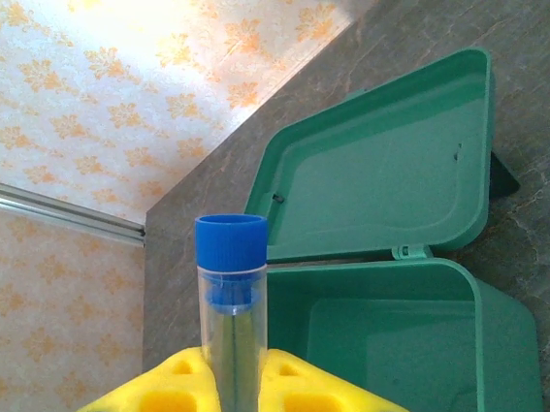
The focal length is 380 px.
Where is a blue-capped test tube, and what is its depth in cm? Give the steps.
Pixel: (232, 241)
Edge pixels: (202, 339), (266, 339)
Apparent size = 266 - 202 = 64 px
Physical size ≈ 1.4 cm
Depth = focal length · physical size / apparent size = 380 · 1.4 / 64 = 8.3 cm
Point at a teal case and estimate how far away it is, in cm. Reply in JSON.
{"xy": [380, 174], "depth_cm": 30.8}
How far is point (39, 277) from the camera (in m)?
0.69
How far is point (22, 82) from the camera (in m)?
0.52
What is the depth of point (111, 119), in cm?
59.4
